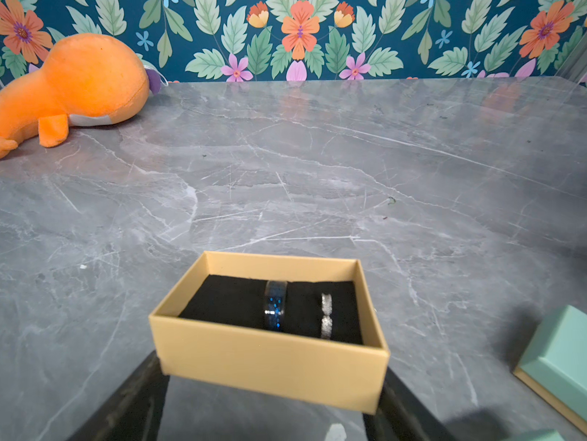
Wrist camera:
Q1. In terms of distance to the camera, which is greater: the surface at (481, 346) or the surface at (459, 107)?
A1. The surface at (459, 107)

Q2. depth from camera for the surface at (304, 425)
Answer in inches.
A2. 5.4 inches

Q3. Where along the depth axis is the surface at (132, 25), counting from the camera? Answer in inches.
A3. 15.9 inches

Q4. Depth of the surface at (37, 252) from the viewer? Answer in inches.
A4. 7.3 inches

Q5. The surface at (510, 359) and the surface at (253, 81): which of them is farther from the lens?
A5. The surface at (253, 81)

